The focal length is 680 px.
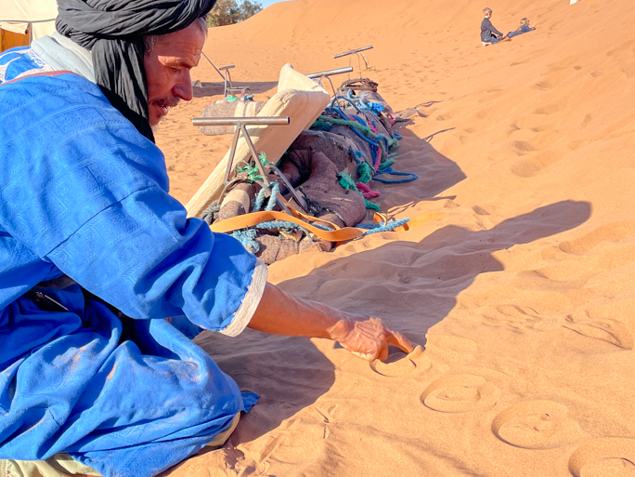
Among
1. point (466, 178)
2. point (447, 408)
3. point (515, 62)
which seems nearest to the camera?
point (447, 408)

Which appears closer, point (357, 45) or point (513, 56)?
point (513, 56)

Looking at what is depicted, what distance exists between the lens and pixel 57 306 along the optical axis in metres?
1.74

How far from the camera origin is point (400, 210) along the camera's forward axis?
411cm

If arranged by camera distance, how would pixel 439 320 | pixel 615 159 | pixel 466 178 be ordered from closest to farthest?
pixel 439 320
pixel 615 159
pixel 466 178

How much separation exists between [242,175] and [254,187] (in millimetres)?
92

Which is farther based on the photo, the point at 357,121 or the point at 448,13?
the point at 448,13

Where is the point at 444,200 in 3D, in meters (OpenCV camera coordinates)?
(0.77, -0.23, 4.10)

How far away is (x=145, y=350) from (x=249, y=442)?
1.36 ft

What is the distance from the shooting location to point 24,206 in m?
1.42

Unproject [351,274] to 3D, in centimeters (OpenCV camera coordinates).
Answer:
(15, 16, 301)

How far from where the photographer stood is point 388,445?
5.41ft

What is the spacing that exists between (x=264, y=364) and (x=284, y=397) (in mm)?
252

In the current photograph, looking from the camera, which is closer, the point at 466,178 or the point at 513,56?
the point at 466,178

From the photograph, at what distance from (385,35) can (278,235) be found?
63.3ft

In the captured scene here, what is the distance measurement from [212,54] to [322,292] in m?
19.8

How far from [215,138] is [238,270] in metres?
6.30

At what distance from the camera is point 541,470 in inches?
57.5

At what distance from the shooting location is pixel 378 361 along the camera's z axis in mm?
2100

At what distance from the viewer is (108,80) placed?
1.65m

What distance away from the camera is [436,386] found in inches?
74.9

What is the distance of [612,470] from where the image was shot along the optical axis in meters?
1.43

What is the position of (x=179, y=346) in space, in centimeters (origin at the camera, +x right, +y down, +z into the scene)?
(-38, 29, 185)
